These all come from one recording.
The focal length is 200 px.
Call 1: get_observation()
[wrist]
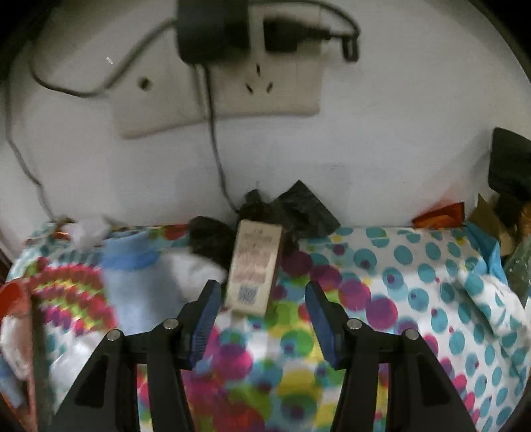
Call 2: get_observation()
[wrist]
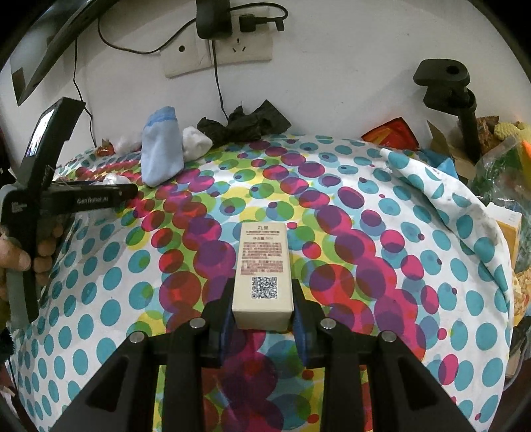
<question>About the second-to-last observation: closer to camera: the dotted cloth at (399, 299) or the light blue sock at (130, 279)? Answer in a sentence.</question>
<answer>The light blue sock is in front.</answer>
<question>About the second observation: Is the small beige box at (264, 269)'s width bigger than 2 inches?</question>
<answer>no</answer>
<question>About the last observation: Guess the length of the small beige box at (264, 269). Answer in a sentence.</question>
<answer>It's 2.5 inches long.</answer>
